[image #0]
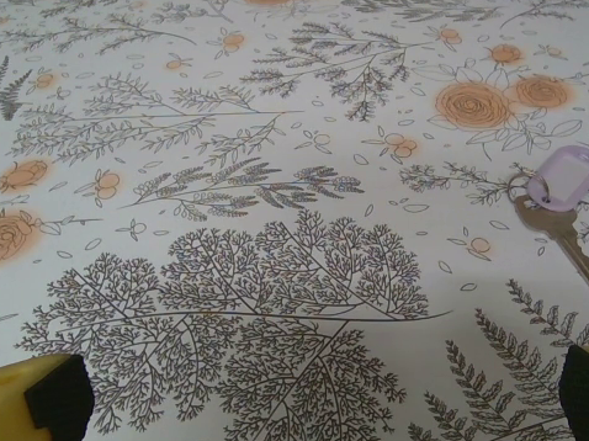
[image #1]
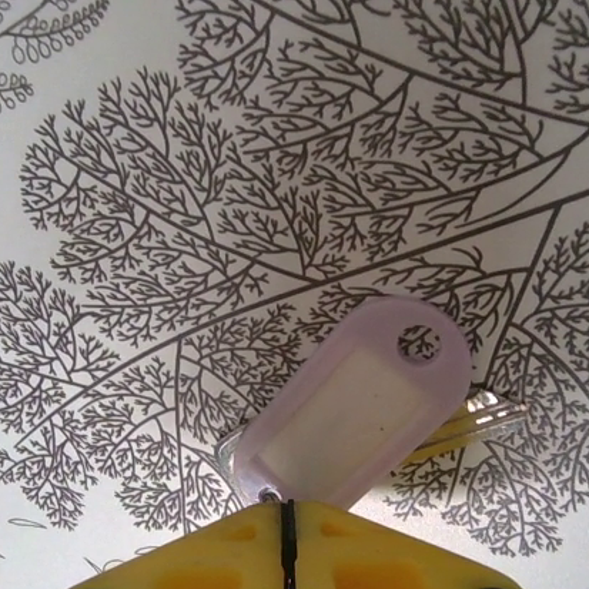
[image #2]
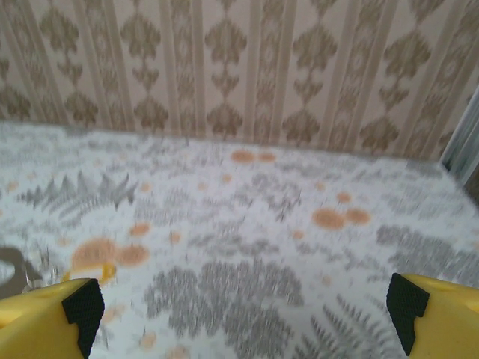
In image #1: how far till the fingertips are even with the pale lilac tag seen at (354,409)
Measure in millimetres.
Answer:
6 millimetres.
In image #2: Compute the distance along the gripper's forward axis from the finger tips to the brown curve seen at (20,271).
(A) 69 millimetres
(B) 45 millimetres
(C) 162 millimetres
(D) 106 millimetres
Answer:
C
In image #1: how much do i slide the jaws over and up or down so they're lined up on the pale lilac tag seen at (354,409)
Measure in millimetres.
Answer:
Right by 11 millimetres; up by 20 millimetres.
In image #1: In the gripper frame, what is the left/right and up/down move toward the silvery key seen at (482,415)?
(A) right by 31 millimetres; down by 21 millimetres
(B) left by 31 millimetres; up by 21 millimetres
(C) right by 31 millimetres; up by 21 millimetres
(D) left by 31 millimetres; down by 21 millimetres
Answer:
C
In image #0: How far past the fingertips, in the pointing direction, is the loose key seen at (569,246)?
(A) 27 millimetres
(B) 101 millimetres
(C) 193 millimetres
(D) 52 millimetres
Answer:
B
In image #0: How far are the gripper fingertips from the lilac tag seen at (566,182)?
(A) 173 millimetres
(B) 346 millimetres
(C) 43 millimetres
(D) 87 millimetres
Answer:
A
